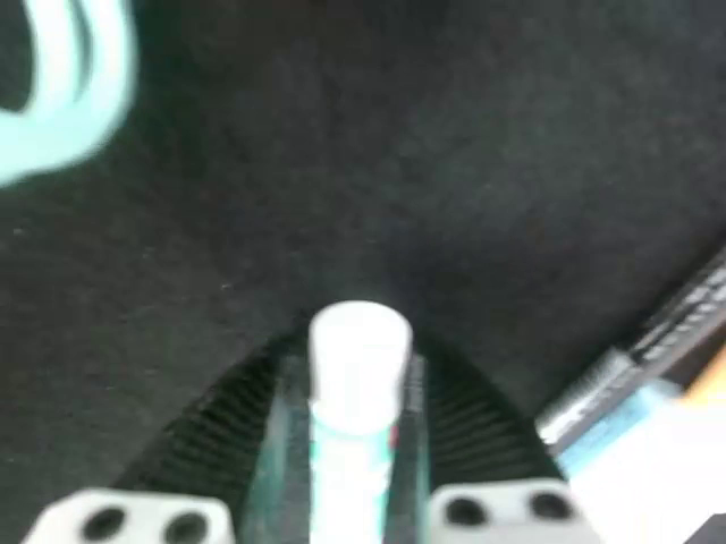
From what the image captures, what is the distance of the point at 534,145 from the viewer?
0.095m

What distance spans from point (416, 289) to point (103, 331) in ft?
0.251

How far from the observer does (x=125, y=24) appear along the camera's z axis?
8.9 cm

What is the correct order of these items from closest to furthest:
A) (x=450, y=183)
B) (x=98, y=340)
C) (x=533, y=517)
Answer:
(x=533, y=517)
(x=450, y=183)
(x=98, y=340)

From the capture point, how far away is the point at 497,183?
9.9 centimetres

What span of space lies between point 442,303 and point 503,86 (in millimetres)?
47

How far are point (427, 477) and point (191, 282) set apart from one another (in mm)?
66

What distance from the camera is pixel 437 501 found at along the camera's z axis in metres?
0.077

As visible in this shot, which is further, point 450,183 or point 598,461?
point 598,461

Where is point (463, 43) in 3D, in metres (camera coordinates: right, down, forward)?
(0.018, -0.037, 0.086)

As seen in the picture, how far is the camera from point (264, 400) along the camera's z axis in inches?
4.01

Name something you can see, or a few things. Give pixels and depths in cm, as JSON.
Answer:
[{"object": "white-tipped teal stick", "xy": [356, 347], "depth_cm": 11.4}]

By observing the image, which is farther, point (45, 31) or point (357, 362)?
point (357, 362)

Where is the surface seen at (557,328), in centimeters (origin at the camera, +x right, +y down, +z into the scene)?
(4.5, 1.4, 11.7)

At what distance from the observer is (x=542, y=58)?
0.087 m

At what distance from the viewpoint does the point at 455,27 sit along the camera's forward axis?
8.5cm

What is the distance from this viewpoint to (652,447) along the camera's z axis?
134 mm
